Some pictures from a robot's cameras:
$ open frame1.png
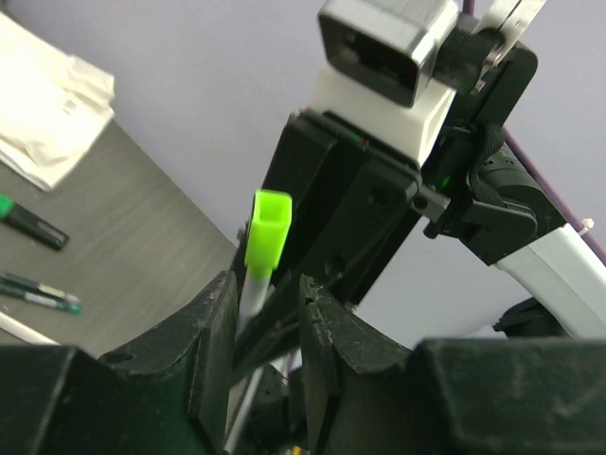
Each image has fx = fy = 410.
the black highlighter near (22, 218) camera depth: 44.1 cm.
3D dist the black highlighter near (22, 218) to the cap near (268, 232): 44.0 cm.
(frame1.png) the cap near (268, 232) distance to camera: 12.8 cm.
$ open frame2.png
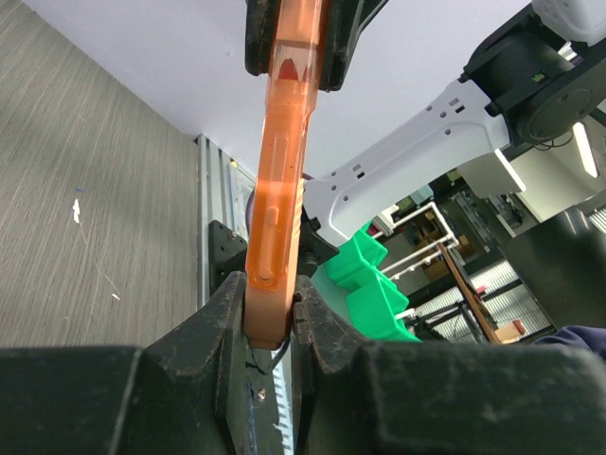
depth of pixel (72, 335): 29.4 cm.
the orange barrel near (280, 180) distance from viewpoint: 10.6 cm.
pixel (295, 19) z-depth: 10.1 cm.
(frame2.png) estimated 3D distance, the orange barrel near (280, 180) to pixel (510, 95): 32.5 cm.
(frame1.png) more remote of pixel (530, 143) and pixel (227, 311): Pixel (530, 143).
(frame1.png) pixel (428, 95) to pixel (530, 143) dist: 55.3 cm.
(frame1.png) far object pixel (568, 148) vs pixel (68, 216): Pixel (568, 148).
